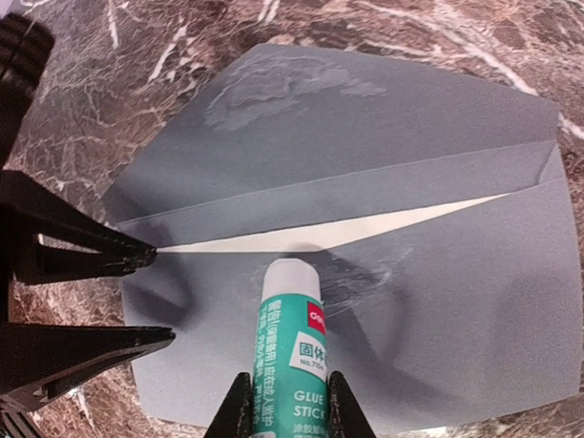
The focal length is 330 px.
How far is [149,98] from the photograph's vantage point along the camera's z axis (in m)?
0.164

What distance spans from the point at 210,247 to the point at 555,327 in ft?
0.511

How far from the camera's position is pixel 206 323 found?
0.467 ft

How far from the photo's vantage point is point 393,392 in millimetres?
117

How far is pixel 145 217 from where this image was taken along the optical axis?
15.7 cm

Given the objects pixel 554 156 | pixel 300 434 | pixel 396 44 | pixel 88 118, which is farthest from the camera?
pixel 88 118

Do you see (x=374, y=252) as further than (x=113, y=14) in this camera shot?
No

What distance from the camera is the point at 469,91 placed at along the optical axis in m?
0.117

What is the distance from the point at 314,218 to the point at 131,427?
0.167m

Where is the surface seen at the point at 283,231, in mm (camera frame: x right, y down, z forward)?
(-3, 5, 135)

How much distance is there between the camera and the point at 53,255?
0.132 metres

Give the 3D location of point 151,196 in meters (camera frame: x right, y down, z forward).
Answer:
(-0.071, -0.012, 0.154)

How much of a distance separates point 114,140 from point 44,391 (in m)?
0.139

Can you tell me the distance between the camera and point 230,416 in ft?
0.223

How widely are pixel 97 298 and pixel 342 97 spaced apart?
17.0 cm

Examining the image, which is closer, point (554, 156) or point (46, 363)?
point (46, 363)

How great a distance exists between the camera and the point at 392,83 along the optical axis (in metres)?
0.126

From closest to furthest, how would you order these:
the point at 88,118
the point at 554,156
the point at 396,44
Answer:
the point at 554,156
the point at 396,44
the point at 88,118

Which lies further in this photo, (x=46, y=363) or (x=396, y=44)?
(x=396, y=44)

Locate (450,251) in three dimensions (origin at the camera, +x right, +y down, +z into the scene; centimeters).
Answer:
(6.1, 1.2, 11.6)

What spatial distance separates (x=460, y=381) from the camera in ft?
0.359

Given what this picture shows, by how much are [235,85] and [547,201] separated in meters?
0.148

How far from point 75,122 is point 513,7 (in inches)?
10.64
